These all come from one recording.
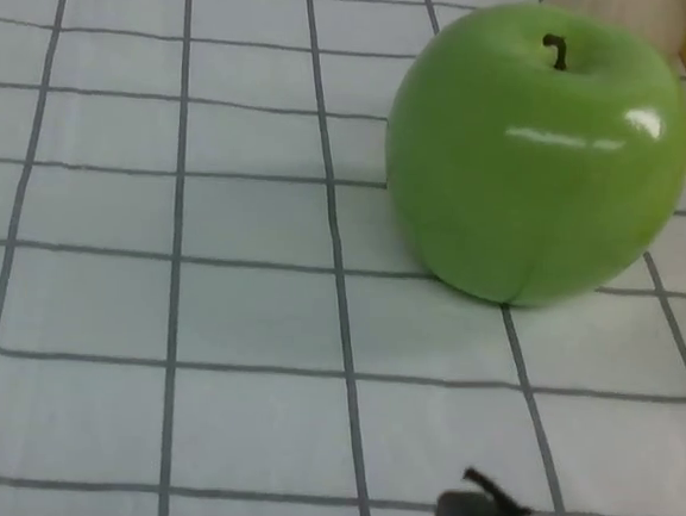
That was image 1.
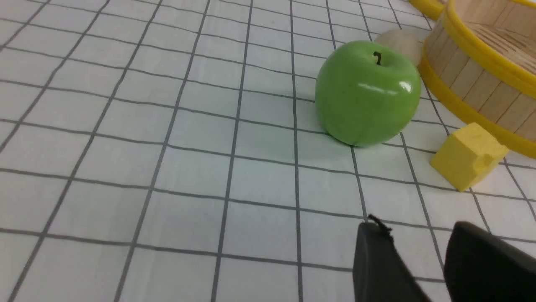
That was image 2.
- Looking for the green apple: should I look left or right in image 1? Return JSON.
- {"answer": "right"}
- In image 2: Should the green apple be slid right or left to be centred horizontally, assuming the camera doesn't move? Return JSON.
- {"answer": "left"}
